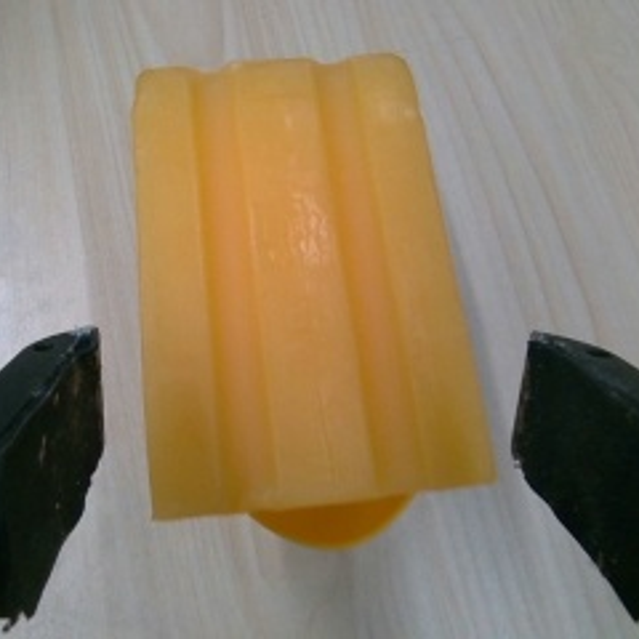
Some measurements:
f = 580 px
Input: Hey, how wide's the yellow-orange ridged block?
Output: Roughly 6.9 centimetres.
Input: Please tell me how long the yellow-orange ridged block is.
Output: It's 11.7 centimetres long.
Input: Range to the yellow-orange ridged block?
Output: 11.9 centimetres from the camera.
